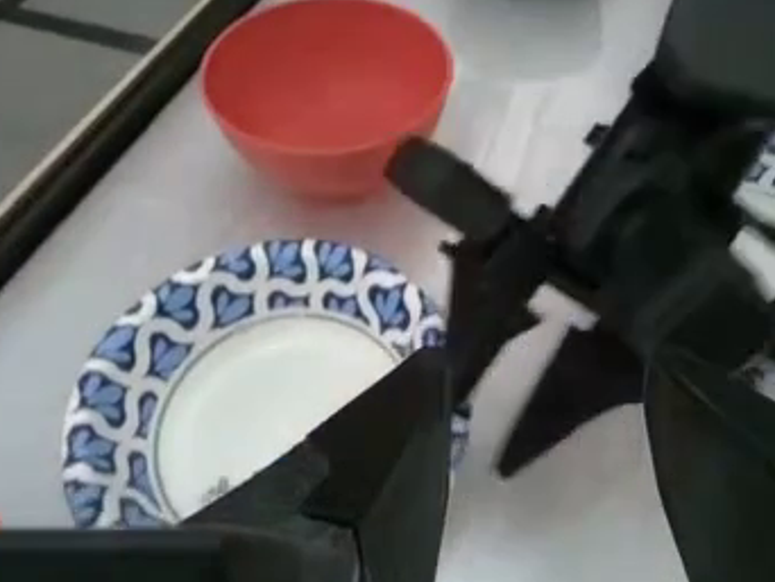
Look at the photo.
(1) Lateral offset, tool tip to the blue-patterned white bowl at x=304, y=279 in centimeters? Roughly is fine.
Solution: left 11
(2) Given the gripper's current pointing direction, how far ahead of the fingertips is the blue-patterned white bowl at x=304, y=279 in centimeters? Roughly is fine. Leave out the unit.
Solution: 28
